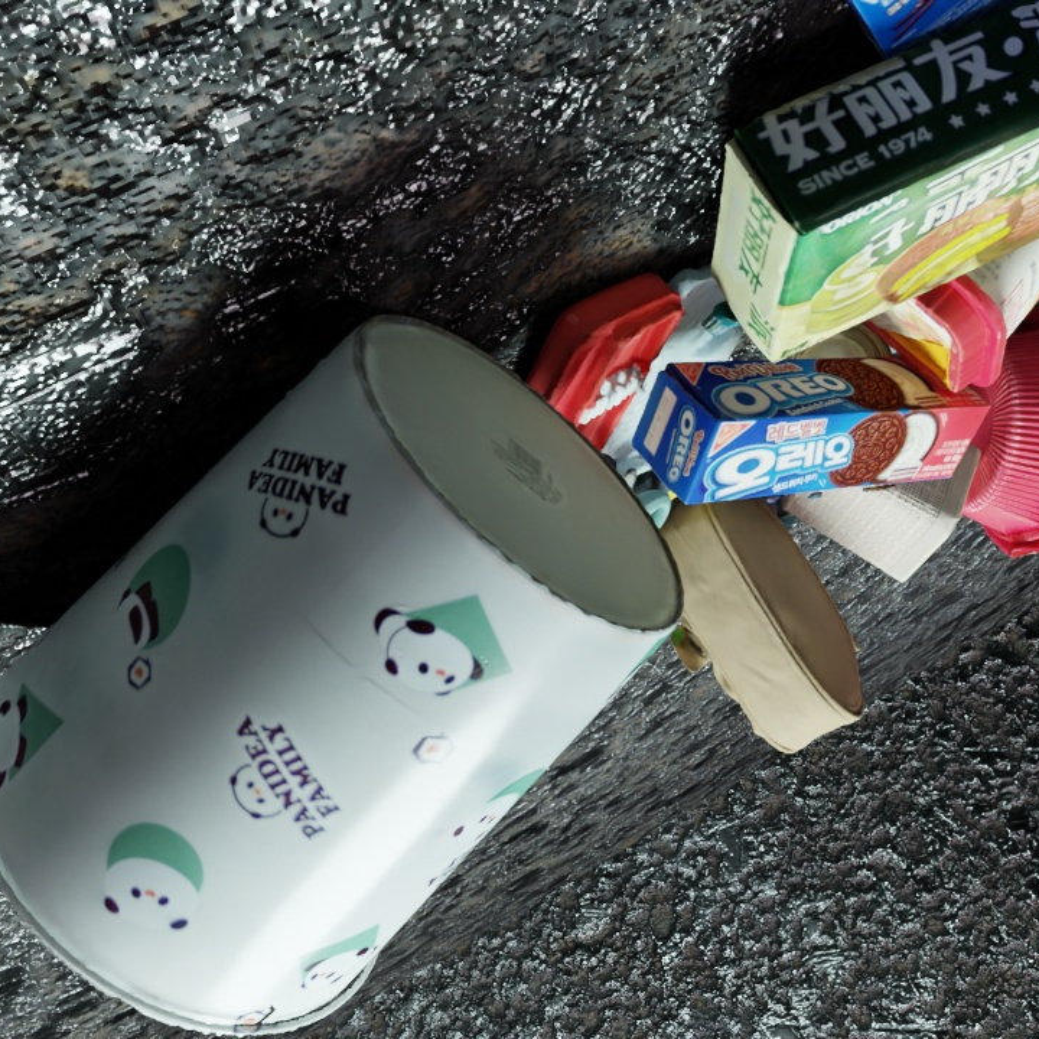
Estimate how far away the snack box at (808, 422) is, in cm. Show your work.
Edge pixels: (634, 433), (985, 417)
Real span ~ 19.4 cm
Span in pixels = sqrt((985 - 634)**2 + (433 - 417)**2) = 351 px
Focal length ~ 1320 px
Distance from the camera = focal length * real span / span in pixels = 1320 * 19.4 / 351 = 73.0 cm
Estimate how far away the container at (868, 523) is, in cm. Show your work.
Edge pixels: (784, 509), (979, 456)
Real span ~ 15.0 cm
Span in pixels = sqrt((979 - 784)**2 + (509 - 456)**2) = 202 px
Distance from the camera = focal length * real span / span in pixels = 1320 * 15.0 / 202 = 98.0 cm
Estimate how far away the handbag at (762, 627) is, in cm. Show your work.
Edge pixels: (675, 505), (806, 746)
Real span ~ 20.1 cm
Span in pixels = sqrt((806 - 675)**2 + (746 - 505)**2) = 274 px
Distance from the camera = focal length * real span / span in pixels = 1320 * 20.1 / 274 = 96.8 cm
